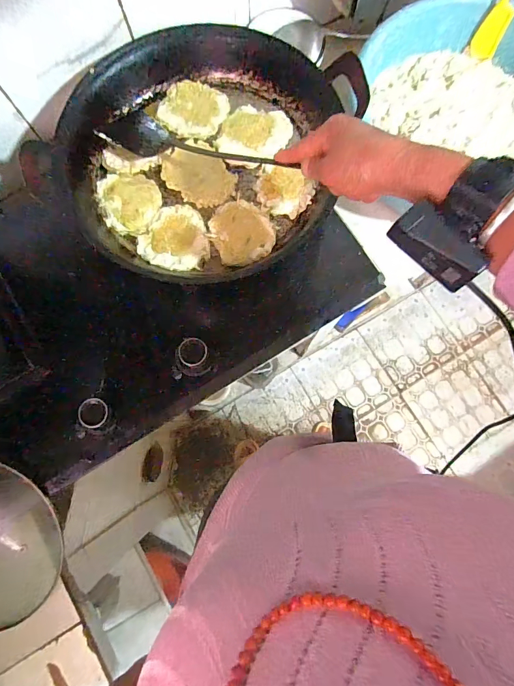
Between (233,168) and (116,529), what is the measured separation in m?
0.77

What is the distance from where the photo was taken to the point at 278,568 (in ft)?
0.72

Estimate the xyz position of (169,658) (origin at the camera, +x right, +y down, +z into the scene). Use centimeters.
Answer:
(-5.0, 18.2, 20.9)

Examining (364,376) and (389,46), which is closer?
(389,46)

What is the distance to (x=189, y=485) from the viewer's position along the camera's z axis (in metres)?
1.28

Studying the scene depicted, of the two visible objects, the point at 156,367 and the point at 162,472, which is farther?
the point at 162,472

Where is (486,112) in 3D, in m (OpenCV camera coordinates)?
(0.370, -0.371, 0.597)

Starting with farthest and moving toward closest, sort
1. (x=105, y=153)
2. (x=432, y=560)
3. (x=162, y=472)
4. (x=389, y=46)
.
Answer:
(x=162, y=472) > (x=389, y=46) > (x=105, y=153) > (x=432, y=560)

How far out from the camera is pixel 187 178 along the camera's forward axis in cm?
50.1

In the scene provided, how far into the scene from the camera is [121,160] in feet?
1.68

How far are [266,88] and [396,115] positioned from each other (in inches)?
8.61

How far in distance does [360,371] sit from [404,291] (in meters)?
0.34

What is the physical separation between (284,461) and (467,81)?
67.3 centimetres

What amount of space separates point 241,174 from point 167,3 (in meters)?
0.31

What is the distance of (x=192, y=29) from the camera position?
509mm

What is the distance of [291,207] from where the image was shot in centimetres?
49.0

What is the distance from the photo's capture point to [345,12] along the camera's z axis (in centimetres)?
61.3

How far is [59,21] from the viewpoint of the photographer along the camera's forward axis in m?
0.49

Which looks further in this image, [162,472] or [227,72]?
[162,472]

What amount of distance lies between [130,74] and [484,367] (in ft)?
4.55

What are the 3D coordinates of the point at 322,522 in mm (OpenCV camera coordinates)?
(44, 121, 244)

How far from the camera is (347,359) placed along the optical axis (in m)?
1.36

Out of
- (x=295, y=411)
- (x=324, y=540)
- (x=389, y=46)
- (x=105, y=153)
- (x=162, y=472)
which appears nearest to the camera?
(x=324, y=540)
